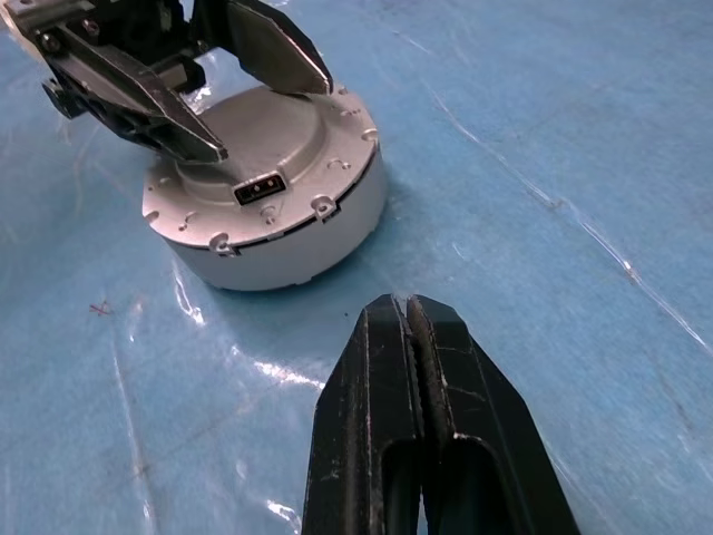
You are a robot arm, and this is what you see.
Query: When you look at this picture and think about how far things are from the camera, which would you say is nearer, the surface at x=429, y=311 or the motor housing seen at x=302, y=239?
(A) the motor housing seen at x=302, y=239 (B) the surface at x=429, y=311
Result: B
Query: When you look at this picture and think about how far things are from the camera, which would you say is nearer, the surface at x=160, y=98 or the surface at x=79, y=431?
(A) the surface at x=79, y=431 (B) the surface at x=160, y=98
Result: B
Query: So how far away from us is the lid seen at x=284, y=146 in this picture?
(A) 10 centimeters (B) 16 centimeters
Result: B
